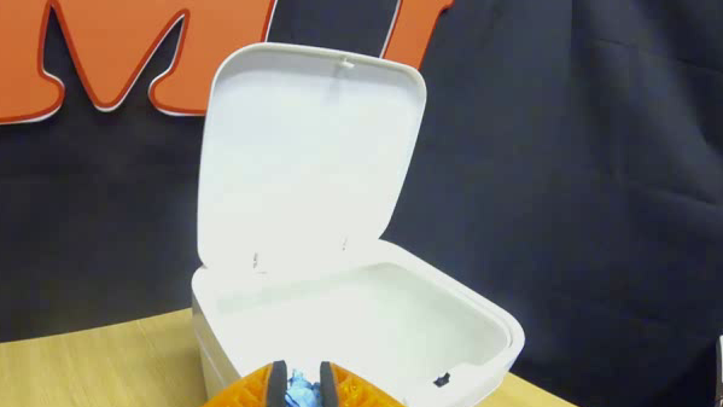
Q: Give the depth of the small blue crumpled paper located at [302, 405] relative to the camera. I need it in centimeters. Format: JSON
A: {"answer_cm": 11.5}
Q: Could you figure out which of the surface at [278, 309] and the white garbage bin located at [361, 338] is farther away? Format: JSON
A: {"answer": "white garbage bin located at [361, 338]"}
Q: Camera distance of the surface at [158, 1]? I need it in centimeters. Format: JSON
A: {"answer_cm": 30.8}
Q: Would the surface at [252, 112] be farther from the viewpoint than the surface at [77, 82]? Format: JSON
A: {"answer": false}
